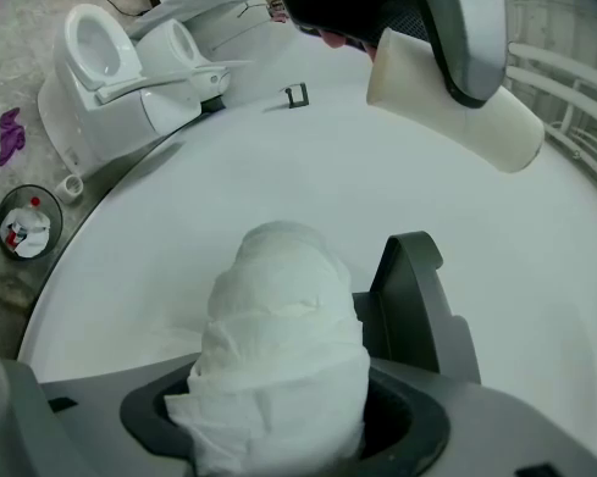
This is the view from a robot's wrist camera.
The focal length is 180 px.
farther from camera: the spot at (320, 105) or the spot at (182, 282)?
Answer:
The spot at (320, 105).
Which one is deeper in the image, the spot at (238, 354) or the spot at (198, 259)?
Answer:
The spot at (198, 259).
Please tell me the depth of the spot at (187, 254) as seen from the camera. (Unit: centimetres)
Answer:
~25.4 centimeters.
